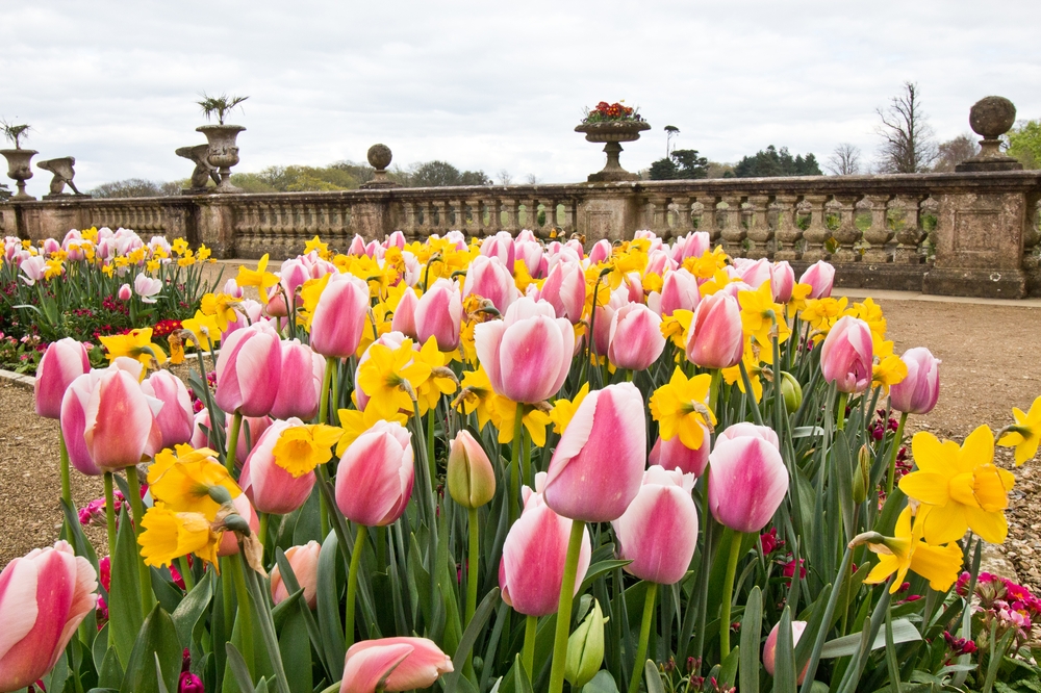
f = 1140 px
| width (the closed tulip bud at (x=600, y=457)) | 4.5 centimeters |
| true length of the closed tulip bud at (x=600, y=457) | 7.5 centimeters |
| the pink tulip at (x=538, y=558) estimated length | 8.0 centimeters |
| measured depth of the closed tulip bud at (x=600, y=457) | 58.6 centimeters |
| the pink tulip at (x=538, y=558) aperture needed | 4.9 centimeters |
| the closed tulip bud at (x=600, y=457) → the pink tulip at (x=538, y=558) length | 9.2 centimeters |
| the pink tulip at (x=538, y=558) distance to camera | 64.6 centimeters |
